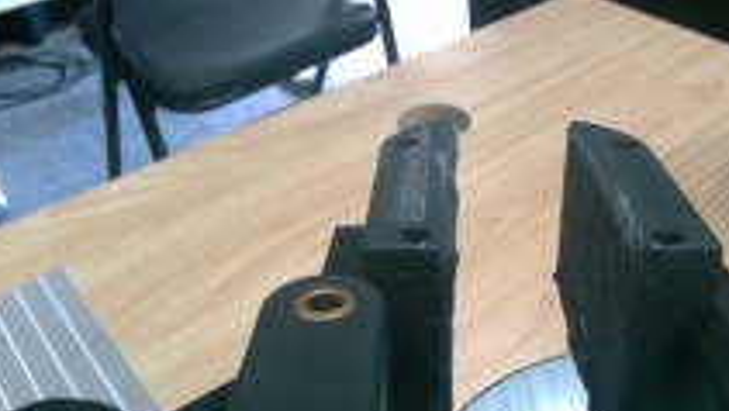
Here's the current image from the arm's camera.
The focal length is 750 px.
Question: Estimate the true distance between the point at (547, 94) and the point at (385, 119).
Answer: 12.0 cm

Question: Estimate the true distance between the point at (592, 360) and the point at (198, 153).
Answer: 43.5 cm

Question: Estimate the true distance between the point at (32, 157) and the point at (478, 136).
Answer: 145.1 cm

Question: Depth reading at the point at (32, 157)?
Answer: 170.7 cm

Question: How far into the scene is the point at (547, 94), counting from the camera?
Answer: 53.0 cm

